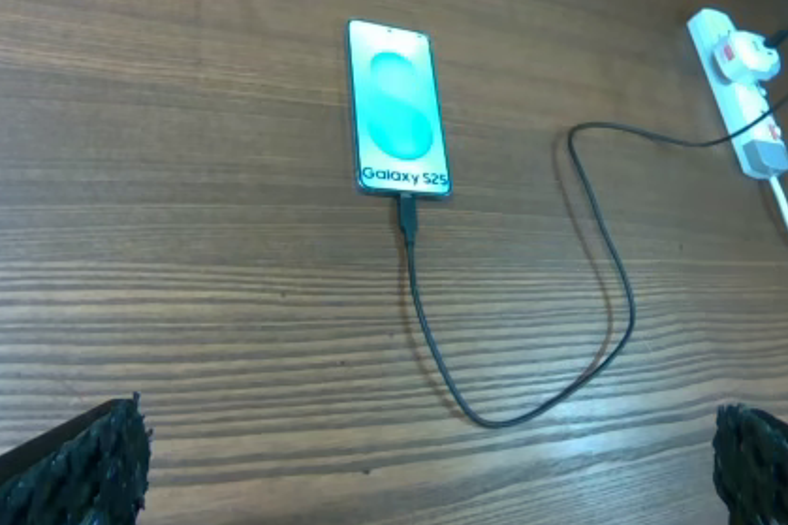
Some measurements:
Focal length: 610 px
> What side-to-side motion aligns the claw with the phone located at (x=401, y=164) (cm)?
About 2.9cm to the left.
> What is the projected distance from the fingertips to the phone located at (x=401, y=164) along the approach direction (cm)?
The phone located at (x=401, y=164) is 33.1cm ahead.
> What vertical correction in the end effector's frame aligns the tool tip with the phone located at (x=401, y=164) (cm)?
Shift 8.2cm down.
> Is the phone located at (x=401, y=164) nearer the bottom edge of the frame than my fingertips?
No.
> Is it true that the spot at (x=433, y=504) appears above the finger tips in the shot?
No.
